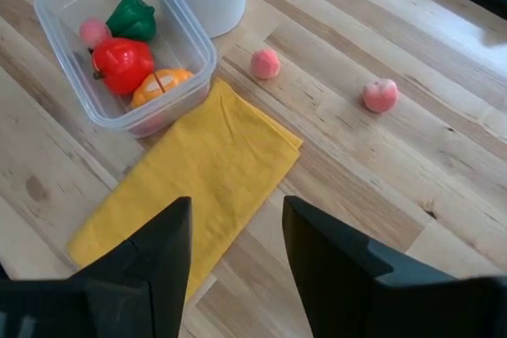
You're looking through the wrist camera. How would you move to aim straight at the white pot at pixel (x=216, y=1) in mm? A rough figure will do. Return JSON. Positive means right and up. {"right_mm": -5, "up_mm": 80}
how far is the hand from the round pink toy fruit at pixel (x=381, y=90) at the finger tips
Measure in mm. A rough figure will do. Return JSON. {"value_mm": 277}
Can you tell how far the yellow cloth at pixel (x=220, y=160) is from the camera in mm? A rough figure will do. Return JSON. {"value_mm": 337}
